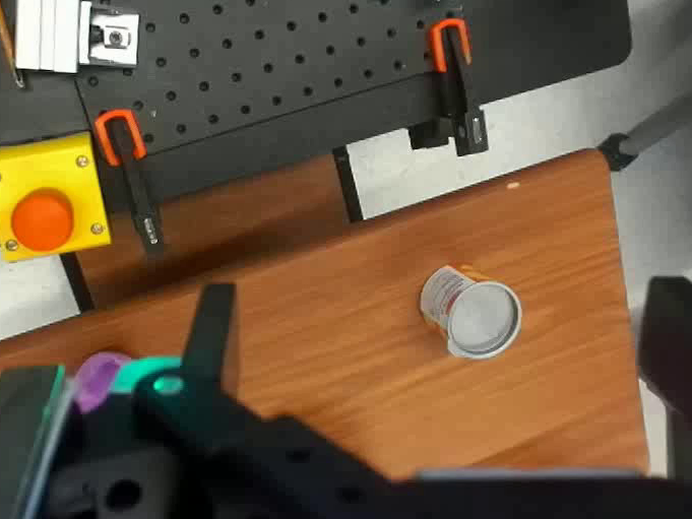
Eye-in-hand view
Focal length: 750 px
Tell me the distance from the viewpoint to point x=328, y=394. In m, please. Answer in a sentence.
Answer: The estimated depth of point x=328, y=394 from the camera is 0.641 metres.
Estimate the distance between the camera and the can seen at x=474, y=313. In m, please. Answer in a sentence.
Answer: The distance from the camera to the can seen at x=474, y=313 is 0.572 metres.
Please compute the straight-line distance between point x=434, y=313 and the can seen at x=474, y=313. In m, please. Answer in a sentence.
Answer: Going straight from point x=434, y=313 to the can seen at x=474, y=313 covers 0.040 metres.
